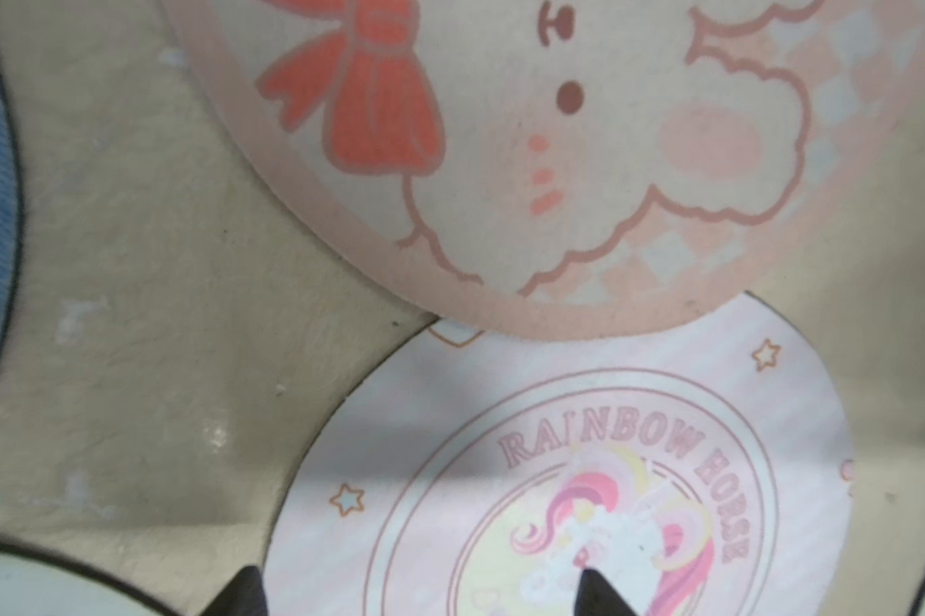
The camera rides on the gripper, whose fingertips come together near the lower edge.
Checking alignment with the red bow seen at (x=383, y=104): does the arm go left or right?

left

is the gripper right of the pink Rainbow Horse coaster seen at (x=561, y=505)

No

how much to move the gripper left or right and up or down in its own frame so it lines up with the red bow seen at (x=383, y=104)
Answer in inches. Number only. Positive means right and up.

[-0.4, 3.4]

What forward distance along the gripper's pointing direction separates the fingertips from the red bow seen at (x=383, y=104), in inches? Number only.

1.4

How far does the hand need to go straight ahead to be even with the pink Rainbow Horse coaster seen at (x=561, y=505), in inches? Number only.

1.1

